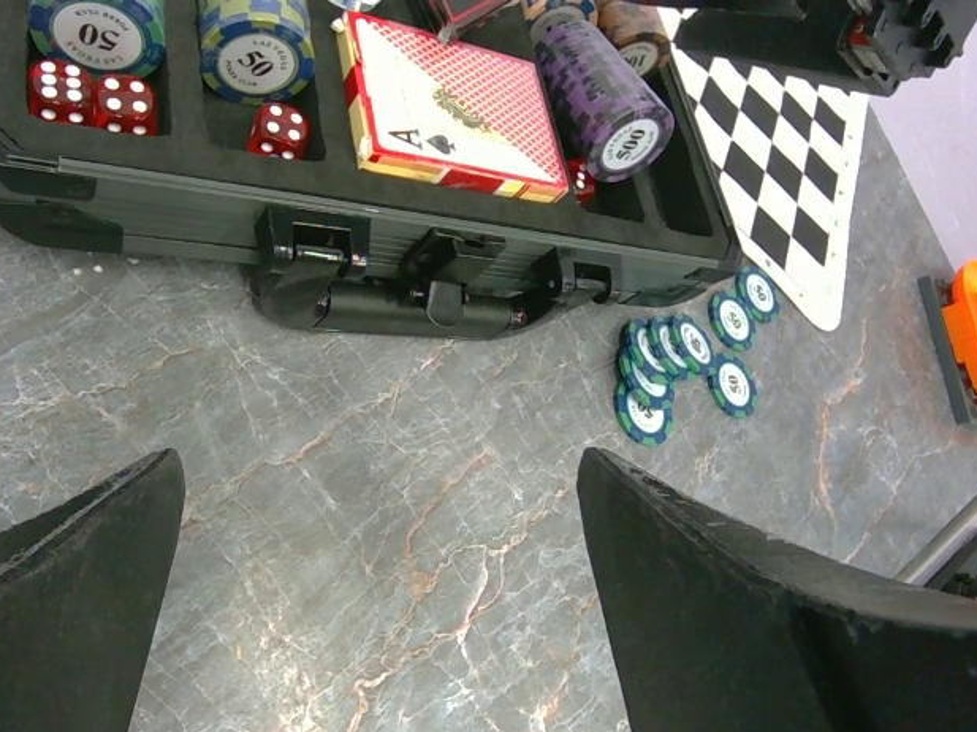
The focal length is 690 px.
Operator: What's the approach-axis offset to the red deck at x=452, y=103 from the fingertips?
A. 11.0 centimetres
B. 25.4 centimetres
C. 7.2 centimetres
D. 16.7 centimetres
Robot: D
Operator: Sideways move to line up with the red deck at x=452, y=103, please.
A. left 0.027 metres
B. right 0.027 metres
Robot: B
